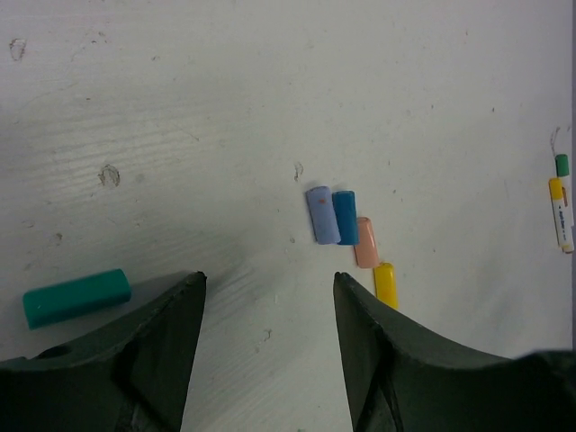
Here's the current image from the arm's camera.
What is the distance between the camera and the spot at (x=409, y=170)?
A: 15.6 centimetres
B: 24.9 centimetres
B
How far is the spot at (x=527, y=357) from me, looking through this camera?
A: 6.1 centimetres
B: 16.4 centimetres
C: 10.0 centimetres
D: 3.7 centimetres
D
Checking: how far is the spot at (x=527, y=357) from the spot at (x=510, y=140)?
A: 24.7 centimetres
B: 40.1 centimetres
B
Which has the larger distance to the camera, the spot at (x=169, y=217) or the spot at (x=266, y=142)?
A: the spot at (x=266, y=142)
B: the spot at (x=169, y=217)
A
